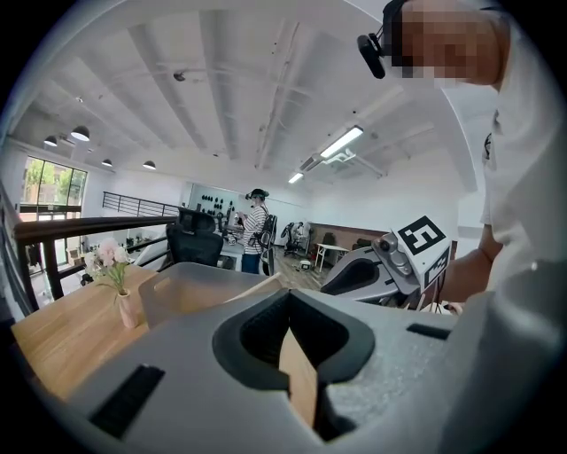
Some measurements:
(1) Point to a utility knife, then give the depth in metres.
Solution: The camera can't see the utility knife from here.
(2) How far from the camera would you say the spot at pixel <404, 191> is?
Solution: 2.16 metres
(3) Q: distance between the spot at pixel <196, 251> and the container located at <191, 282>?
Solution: 0.67 metres
